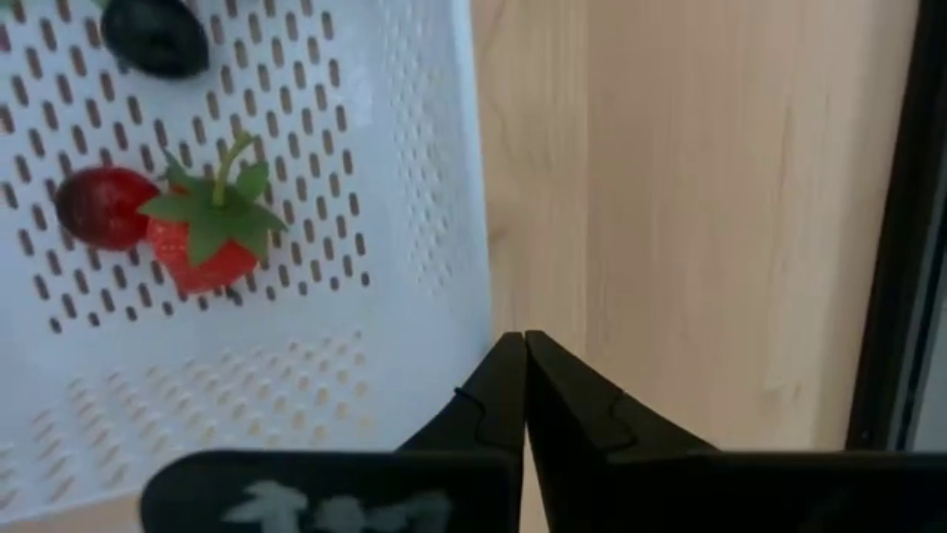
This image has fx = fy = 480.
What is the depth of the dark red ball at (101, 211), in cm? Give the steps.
Actual size ≈ 2.4 cm
Edge pixels: (92, 244), (115, 166)
Apparent size = √((115 − 92)² + (244 − 166)²) = 81 px
Depth = focal length × actual size ÷ apparent size = 480 × 2.4 ÷ 81 = 14.2 cm
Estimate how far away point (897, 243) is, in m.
0.229
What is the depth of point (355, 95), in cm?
15.6
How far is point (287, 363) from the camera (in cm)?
16.6
